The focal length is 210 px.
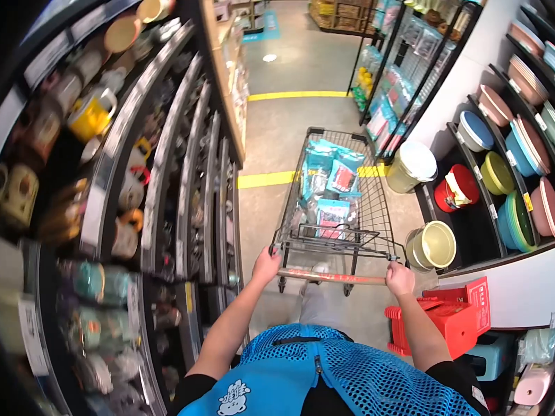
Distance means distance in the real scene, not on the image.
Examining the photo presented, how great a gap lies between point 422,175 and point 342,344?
1.424 metres

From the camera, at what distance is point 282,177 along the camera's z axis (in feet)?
5.536

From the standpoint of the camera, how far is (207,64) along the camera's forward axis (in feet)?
2.716

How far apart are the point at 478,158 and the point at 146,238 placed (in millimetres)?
1769

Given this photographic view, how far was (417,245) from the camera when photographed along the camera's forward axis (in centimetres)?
120.5

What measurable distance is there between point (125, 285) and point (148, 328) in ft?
0.320

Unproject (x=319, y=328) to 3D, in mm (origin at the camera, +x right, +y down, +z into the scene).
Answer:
(84, 257, 393)

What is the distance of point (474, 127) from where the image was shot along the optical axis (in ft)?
2.730

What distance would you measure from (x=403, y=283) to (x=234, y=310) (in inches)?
18.23

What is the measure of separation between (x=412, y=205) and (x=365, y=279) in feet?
4.541

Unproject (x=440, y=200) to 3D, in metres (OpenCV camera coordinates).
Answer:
(1.325, -0.072, 1.371)

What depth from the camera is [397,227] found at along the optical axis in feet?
5.079

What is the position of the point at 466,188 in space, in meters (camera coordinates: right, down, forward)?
(1.413, -0.161, 1.128)

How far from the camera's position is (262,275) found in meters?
0.527

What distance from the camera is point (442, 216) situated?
137.8 centimetres

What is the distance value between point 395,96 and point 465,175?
0.824m

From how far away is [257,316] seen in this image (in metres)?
1.296

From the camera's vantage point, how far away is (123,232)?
373mm
